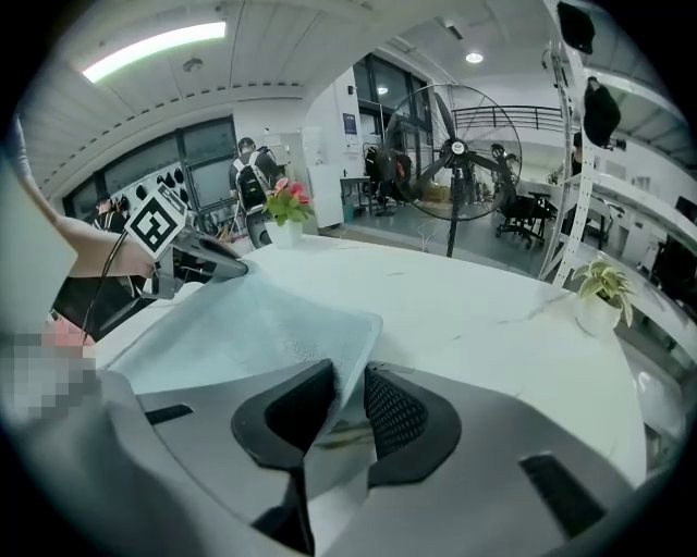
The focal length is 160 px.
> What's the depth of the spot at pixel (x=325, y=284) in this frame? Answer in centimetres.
22.0 cm
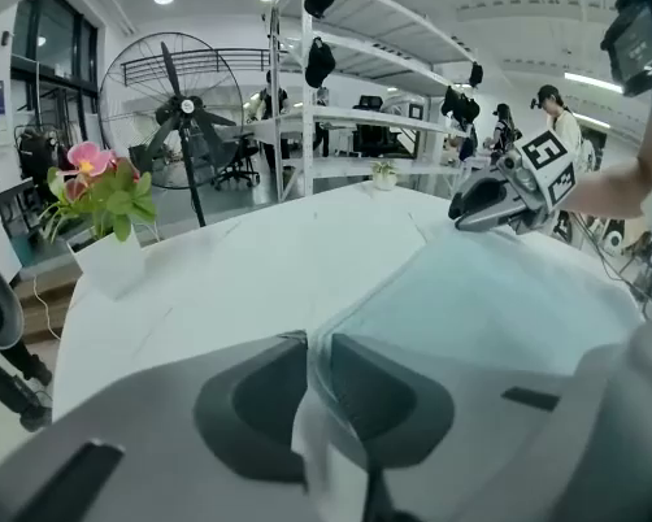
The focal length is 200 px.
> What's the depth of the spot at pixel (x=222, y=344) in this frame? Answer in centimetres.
13.4 cm
